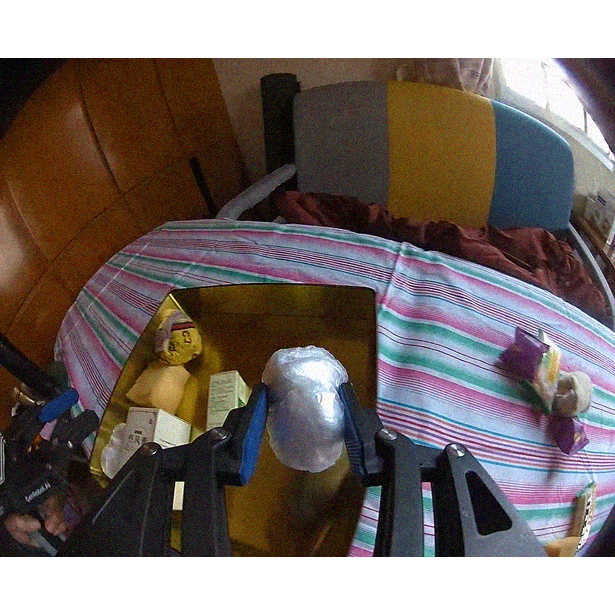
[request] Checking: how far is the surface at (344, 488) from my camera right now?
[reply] About 16.4 centimeters.
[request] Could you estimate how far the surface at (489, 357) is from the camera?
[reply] About 20.6 centimeters.
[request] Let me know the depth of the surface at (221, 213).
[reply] About 60.8 centimeters.
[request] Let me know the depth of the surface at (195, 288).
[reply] About 28.3 centimeters.
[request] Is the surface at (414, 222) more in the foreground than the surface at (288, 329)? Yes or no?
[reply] No.
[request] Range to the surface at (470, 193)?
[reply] About 54.4 centimeters.
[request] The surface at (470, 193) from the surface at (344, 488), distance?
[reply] About 87.0 centimeters.
